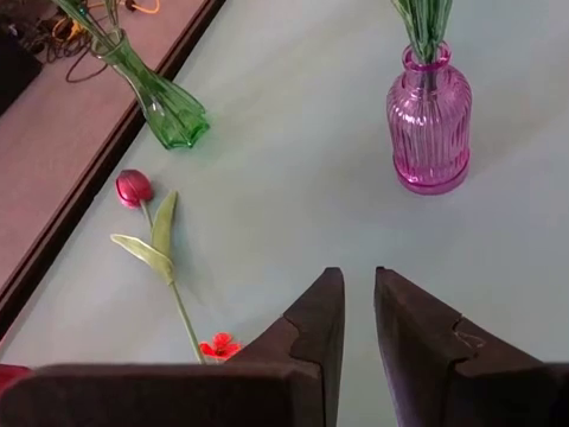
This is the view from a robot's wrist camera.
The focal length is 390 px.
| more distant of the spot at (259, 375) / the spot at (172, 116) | the spot at (172, 116) |
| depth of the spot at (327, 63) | 43.7 centimetres |
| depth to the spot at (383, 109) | 38.1 centimetres |
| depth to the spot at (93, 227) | 45.1 centimetres |
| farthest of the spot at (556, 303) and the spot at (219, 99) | the spot at (219, 99) |
